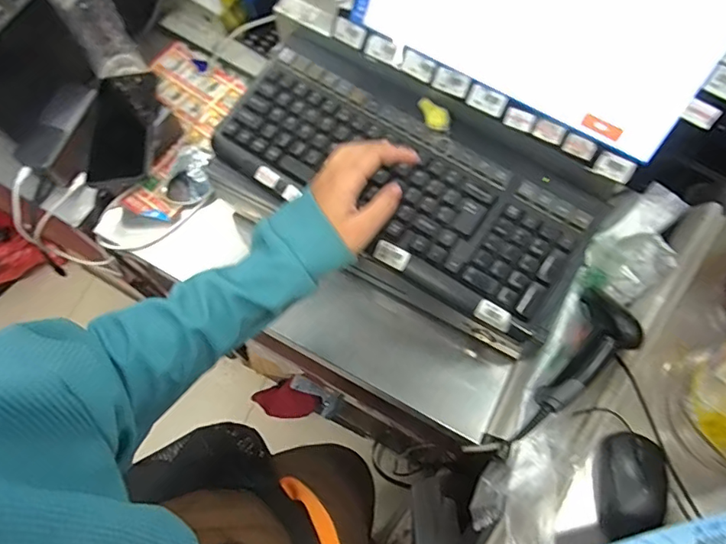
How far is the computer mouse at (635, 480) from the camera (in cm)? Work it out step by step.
Endpoints: (630, 432), (630, 536)
Actual span ~ 10.7 cm
Span in pixels = 536 - 432 = 104 px
Focal length ~ 520 px
Distance = focal length * actual span / span in pixels = 520 * 10.7 / 104 = 53.5 cm
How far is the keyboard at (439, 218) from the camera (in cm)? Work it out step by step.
Endpoints: (233, 107), (559, 275)
Actual span ~ 37.4 cm
Span in pixels = sqrt((559 - 233)**2 + (275 - 107)**2) = 367 px
Distance = focal length * actual span / span in pixels = 520 * 37.4 / 367 = 53.0 cm
